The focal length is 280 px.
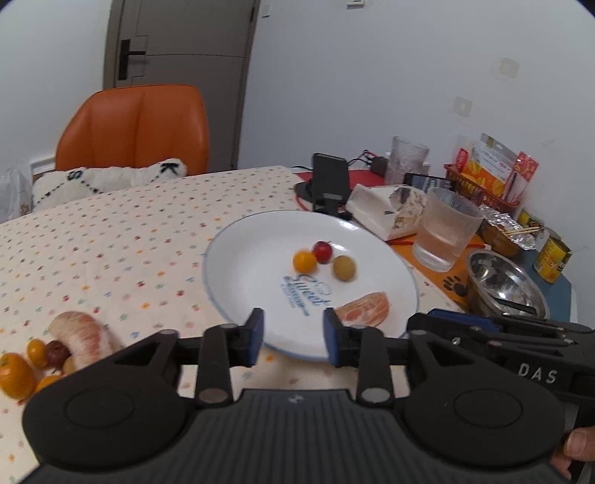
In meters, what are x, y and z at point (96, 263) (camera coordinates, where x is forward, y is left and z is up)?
(0.254, 0.224, -0.016)

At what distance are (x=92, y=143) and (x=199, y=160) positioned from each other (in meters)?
0.345

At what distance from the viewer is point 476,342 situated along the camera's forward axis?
0.370 ft

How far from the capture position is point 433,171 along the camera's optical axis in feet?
2.478

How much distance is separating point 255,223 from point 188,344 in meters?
0.219

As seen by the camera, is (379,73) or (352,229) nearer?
(352,229)

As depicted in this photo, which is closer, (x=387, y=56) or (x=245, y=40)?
(x=387, y=56)

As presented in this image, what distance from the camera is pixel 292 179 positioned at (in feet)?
1.707

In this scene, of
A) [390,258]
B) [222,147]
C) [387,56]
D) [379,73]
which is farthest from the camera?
[222,147]

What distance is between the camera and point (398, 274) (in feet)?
0.914

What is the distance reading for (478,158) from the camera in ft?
1.944

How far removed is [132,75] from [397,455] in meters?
1.682

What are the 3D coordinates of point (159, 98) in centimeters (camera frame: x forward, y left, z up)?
(60.5, 36.8, 40.8)

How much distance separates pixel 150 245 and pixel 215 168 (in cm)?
159.8

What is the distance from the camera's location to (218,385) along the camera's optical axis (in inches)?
2.46

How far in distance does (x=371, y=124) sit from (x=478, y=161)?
430 millimetres

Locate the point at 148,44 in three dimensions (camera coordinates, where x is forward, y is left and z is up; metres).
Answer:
(1.022, 0.783, 1.094)

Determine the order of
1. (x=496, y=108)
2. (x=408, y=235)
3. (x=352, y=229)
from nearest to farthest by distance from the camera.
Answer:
(x=352, y=229) < (x=408, y=235) < (x=496, y=108)

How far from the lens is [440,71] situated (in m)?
0.623

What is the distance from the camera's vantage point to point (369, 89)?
0.858 metres

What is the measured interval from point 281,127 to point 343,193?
1055mm

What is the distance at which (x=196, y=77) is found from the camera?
1.313m

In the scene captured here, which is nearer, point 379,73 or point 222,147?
point 379,73
